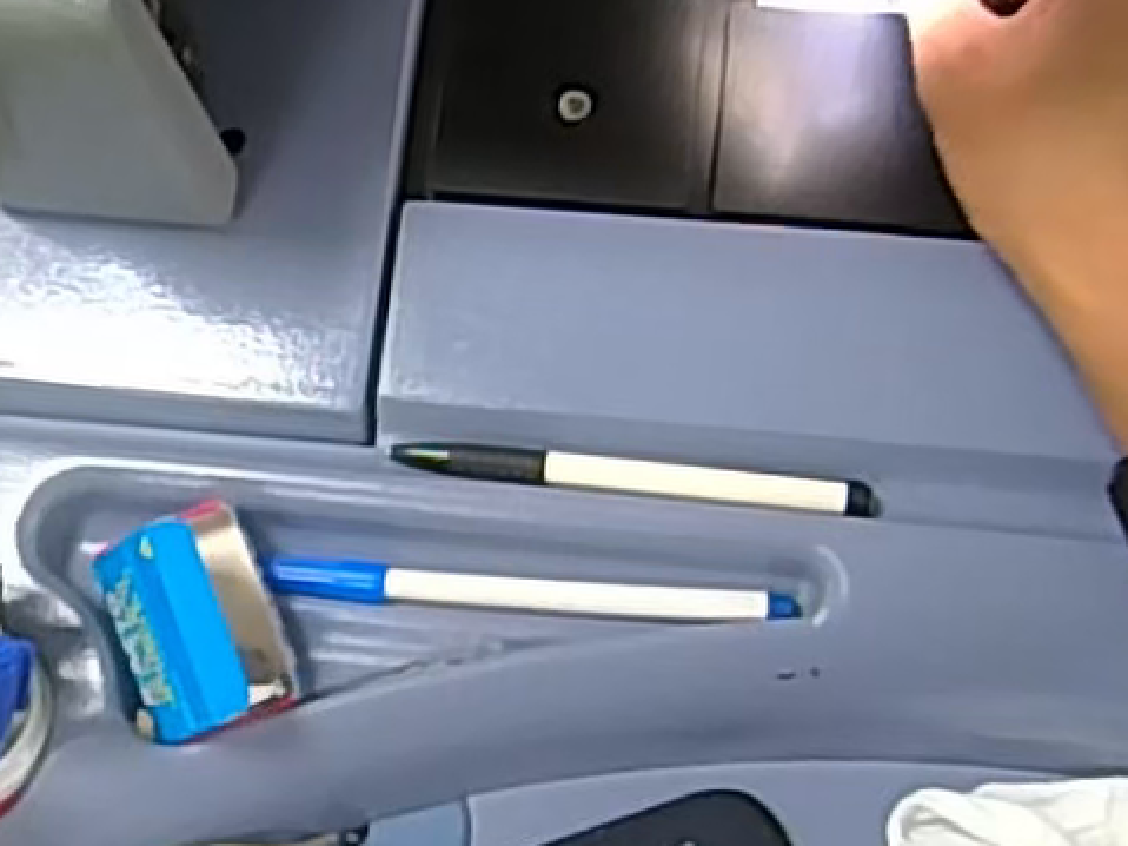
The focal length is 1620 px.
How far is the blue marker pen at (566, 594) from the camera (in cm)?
45.8
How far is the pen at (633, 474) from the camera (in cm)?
45.4
